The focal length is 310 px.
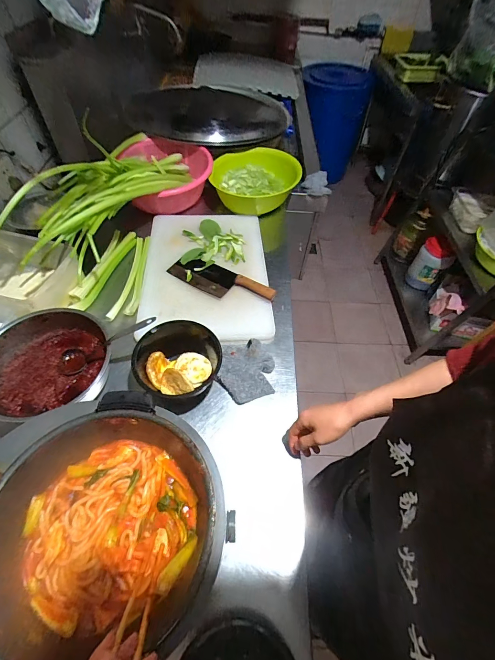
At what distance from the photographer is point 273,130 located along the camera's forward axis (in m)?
1.324

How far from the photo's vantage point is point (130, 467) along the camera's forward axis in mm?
469

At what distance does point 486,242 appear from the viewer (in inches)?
54.26

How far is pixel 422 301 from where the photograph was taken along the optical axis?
186.7 cm

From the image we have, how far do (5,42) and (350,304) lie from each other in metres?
1.890

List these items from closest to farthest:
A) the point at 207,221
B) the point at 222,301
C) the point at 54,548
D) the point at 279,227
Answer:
the point at 54,548, the point at 222,301, the point at 207,221, the point at 279,227

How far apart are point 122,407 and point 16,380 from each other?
1.047ft

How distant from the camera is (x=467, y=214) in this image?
1540 mm

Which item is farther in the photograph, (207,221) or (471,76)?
(471,76)

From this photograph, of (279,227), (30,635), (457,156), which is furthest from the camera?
(457,156)

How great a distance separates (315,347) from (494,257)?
937mm

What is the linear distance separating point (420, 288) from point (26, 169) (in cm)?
196.0

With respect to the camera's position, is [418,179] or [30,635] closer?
[30,635]

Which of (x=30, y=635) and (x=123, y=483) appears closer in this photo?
(x=30, y=635)

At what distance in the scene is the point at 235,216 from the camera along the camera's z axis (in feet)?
3.333

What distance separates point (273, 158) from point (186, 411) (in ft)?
3.065

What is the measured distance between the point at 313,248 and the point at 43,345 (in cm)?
209.0

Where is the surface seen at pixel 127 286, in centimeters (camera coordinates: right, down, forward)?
(-32.0, -11.6, 83.0)

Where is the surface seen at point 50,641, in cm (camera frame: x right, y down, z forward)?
(-21.8, 34.4, 34.5)

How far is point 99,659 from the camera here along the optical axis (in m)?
0.248

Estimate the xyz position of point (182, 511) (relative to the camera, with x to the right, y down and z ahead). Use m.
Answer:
(-0.091, 0.253, 0.435)

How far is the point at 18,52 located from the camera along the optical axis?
0.886 m

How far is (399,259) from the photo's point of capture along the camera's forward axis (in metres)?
2.116
